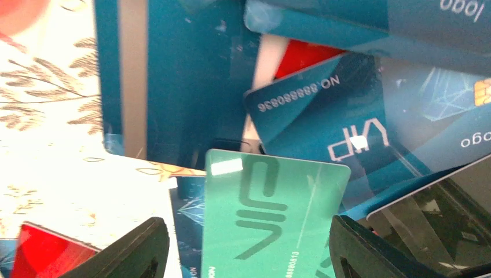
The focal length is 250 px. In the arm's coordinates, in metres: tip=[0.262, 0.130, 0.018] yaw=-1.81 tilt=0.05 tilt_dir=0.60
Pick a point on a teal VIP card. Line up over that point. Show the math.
Teal VIP card: pixel (273, 196)
Going straight down, the gripper lands at: (253, 207)
Offset right in the image ~ 0.009 m
Offset up in the image ~ 0.006 m
Image right, in the arm's axes = (cos(yaw), sin(yaw)) = (cos(-1.81), sin(-1.81)) = (-0.237, -0.972)
Image up, in the arm's axes = (-sin(yaw), cos(yaw)) = (0.972, -0.237)
Move = offset right * image right + offset up * image up = 0.009 * (-0.237, -0.972) + 0.006 * (0.972, -0.237) = (0.004, -0.010) m
Target = tip + move = (0.262, 0.130) + (0.004, -0.010) = (0.266, 0.120) m
Distance to move = sqrt(0.004**2 + (-0.010)**2) = 0.011 m
Lined up to begin with (within 0.02 m)? 0.011 < 0.02, so yes
